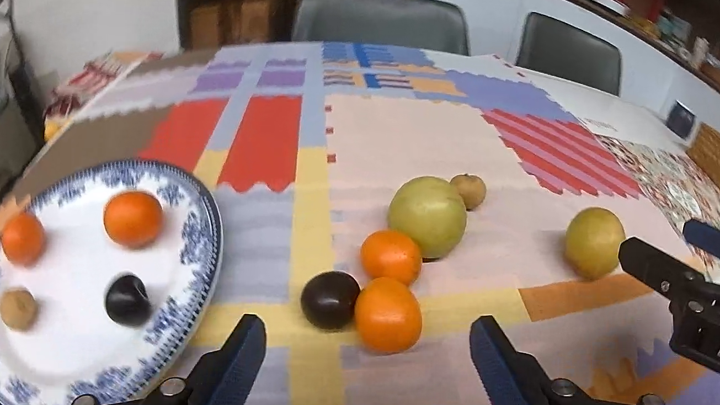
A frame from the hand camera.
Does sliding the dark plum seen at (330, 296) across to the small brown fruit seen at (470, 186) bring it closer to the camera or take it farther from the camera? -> Farther.
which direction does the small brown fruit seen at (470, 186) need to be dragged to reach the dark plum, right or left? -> Left.
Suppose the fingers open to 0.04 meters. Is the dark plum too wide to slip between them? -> No.
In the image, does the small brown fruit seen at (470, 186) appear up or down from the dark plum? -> Up.
